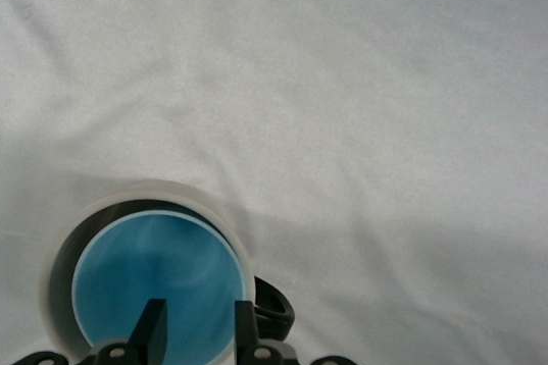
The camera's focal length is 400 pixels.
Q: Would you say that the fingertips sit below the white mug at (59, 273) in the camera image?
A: Yes.
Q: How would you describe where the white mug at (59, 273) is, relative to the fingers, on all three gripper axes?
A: 6.2 cm to the left, 2.3 cm up and 1.0 cm forward.
